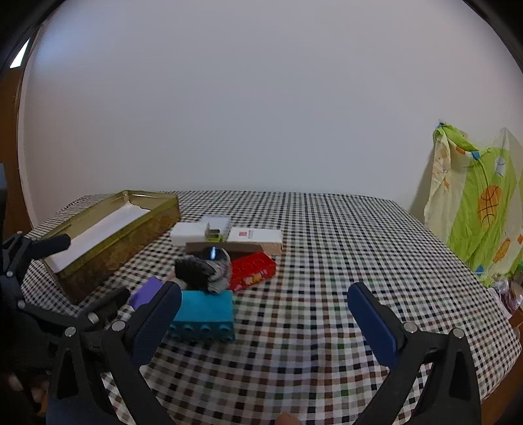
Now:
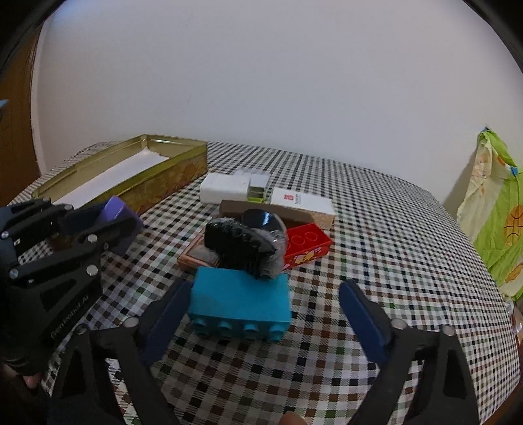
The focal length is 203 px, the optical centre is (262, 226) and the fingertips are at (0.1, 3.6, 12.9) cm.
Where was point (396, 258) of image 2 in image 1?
[344, 269]
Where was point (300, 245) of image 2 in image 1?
[249, 269]
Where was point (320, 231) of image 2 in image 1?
[267, 257]
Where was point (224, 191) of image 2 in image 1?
[190, 235]
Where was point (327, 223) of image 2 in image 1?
[276, 250]
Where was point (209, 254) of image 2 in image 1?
[179, 283]
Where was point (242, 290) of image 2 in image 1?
[199, 303]
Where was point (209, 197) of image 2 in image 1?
[178, 242]
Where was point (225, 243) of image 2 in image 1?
[187, 273]
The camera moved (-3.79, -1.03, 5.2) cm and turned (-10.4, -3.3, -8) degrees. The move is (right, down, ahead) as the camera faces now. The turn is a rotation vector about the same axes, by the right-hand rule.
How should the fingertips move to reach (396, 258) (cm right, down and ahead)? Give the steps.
In image 1: (344, 269)
Lens distortion: too large to triangulate
Depth: about 19.5 cm
Right of the camera: about 15.5 cm
Down from the camera: about 3.6 cm
Offset = (right, down, depth) - fingertips = (15.5, 3.6, 19.5) - (0.1, 3.6, 12.9) = (15.4, 0.0, 6.6) cm
Between the fingers? no
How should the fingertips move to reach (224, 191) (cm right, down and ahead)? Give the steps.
In image 1: (190, 235)
Lens distortion: too large to triangulate
Depth: about 17.7 cm
Right of the camera = (x - centre x) * depth / focal length = (224 - 262) * 17.7 / 203 = -3.3 cm
Down from the camera = (y - centre y) * depth / focal length = (191 - 226) * 17.7 / 203 = -3.1 cm
Offset = (right, down, depth) - fingertips = (-3.3, -3.1, 17.7) - (0.1, 3.6, 12.9) = (-3.4, -6.7, 4.8) cm
Between the fingers? no
